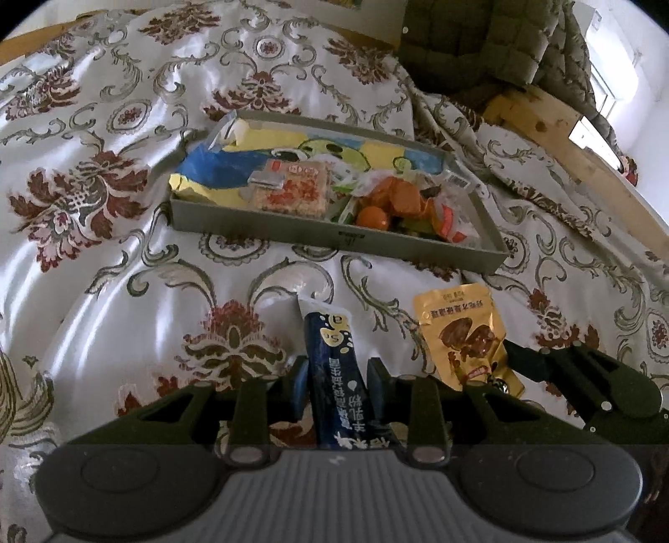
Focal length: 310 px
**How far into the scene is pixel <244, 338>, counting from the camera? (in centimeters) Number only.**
20.5

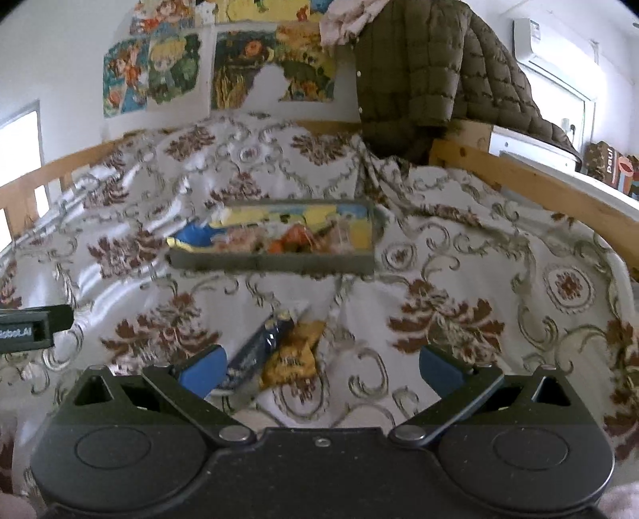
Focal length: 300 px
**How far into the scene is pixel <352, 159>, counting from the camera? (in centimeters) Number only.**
82.4

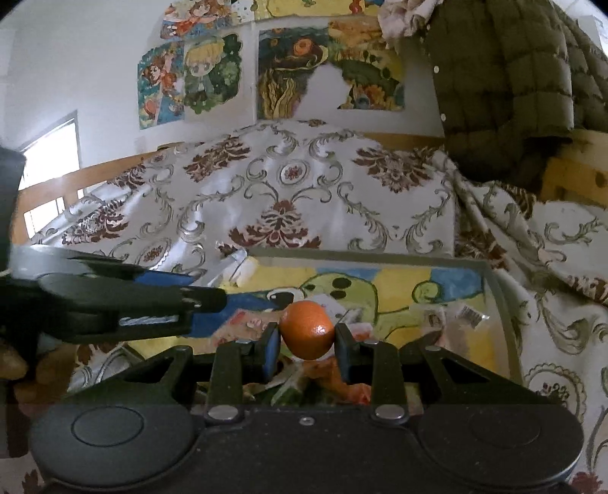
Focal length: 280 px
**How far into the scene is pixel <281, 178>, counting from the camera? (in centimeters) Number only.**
53.3

